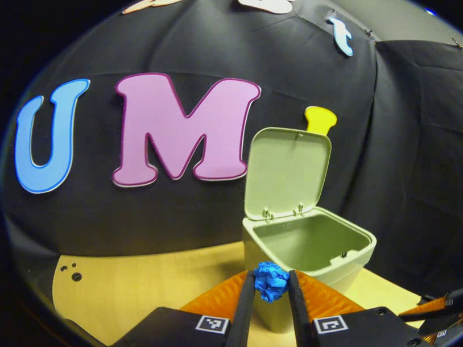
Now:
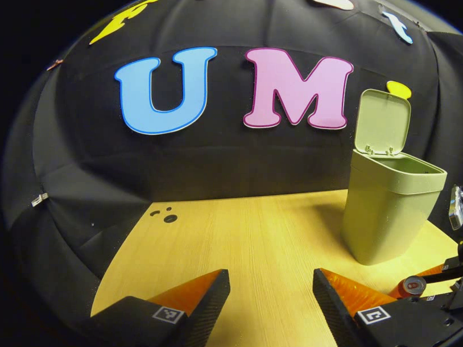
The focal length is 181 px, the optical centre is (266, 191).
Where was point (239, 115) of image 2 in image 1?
[109, 170]
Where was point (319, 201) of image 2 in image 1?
[226, 258]
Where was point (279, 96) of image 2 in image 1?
[153, 142]
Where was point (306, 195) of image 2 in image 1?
[212, 251]
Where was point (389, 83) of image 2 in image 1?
[308, 109]
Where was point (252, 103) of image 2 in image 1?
[120, 154]
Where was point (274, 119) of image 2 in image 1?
[149, 174]
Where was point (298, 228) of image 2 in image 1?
hidden
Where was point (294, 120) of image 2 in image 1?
[176, 174]
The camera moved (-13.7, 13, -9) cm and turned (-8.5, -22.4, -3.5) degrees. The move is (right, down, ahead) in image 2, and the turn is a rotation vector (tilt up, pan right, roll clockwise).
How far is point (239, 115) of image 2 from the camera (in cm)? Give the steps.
Same point in image 1: (109, 170)
Lens distortion: too large to triangulate
Estimated depth ≈ 49.4 cm
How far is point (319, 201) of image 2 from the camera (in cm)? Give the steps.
Same point in image 1: (226, 258)
Lens distortion: too large to triangulate
Estimated depth ≈ 72.2 cm
